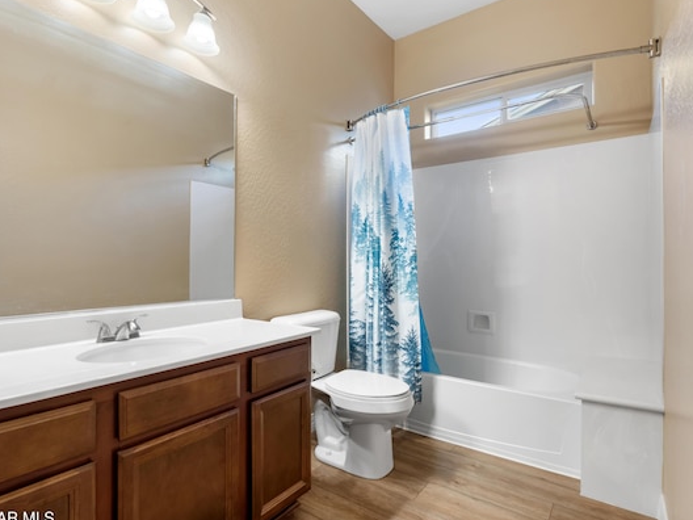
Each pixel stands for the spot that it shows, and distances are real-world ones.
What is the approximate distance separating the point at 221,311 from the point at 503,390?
159 centimetres

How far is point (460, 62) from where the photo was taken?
2911 mm

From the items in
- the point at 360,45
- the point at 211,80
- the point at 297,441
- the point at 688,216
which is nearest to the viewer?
the point at 688,216

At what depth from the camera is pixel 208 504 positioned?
47.3 inches

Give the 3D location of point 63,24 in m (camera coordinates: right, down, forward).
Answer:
(-1.02, -0.85, 1.35)

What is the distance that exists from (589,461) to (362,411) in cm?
108

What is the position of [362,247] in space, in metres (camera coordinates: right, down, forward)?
(0.11, -0.08, 2.42)

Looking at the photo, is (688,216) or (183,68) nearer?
(688,216)

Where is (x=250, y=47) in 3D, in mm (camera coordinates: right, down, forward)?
(-518, -1136, 2004)

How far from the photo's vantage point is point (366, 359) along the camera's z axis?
2384 millimetres

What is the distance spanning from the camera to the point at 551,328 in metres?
2.59

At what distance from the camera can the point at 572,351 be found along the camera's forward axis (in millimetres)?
2510

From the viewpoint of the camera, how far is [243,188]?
1946 mm

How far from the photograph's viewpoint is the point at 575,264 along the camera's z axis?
2515 millimetres

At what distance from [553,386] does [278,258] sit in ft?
6.61

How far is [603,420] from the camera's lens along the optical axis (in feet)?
5.59

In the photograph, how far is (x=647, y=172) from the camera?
2284 millimetres

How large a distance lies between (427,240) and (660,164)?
1.57 meters

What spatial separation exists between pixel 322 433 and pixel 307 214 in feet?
4.26

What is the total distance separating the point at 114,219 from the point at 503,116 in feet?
8.83

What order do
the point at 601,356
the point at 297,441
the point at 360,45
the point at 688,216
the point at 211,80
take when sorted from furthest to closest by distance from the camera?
the point at 360,45 → the point at 601,356 → the point at 211,80 → the point at 297,441 → the point at 688,216

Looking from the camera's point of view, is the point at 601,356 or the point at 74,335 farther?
the point at 601,356
